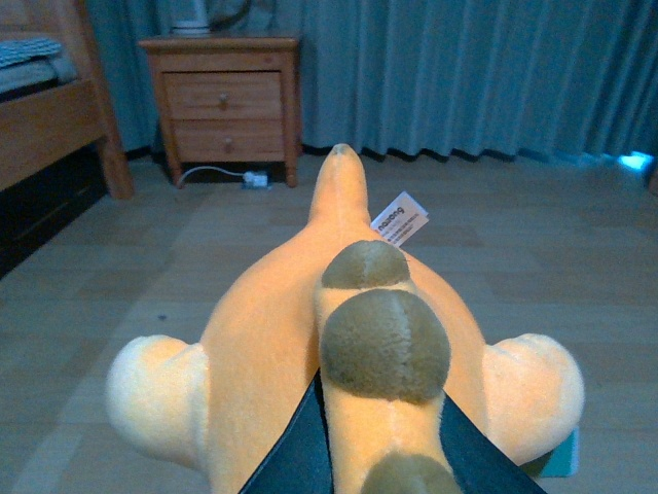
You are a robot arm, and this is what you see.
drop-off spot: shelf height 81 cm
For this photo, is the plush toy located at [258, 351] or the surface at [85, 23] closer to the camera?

In the comparison between the plush toy located at [258, 351] and the surface at [85, 23], the closer to the camera is the plush toy located at [258, 351].

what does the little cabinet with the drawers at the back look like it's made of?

it looks like it's made of wood.

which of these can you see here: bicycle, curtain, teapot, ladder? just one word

curtain

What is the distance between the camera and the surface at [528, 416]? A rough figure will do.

The camera sees the surface at [528, 416] at a depth of 146 millimetres.

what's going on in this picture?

a soft orange plush toy is right in front of the camera in a dim room with a wooden floor, a small wooden cabinet with drawers and blue-green curtains behind it.

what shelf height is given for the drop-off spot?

the shelf height given is 81 cm.

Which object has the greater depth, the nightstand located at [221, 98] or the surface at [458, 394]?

Seen from the camera, of the nightstand located at [221, 98] and the surface at [458, 394] the further one is the nightstand located at [221, 98].

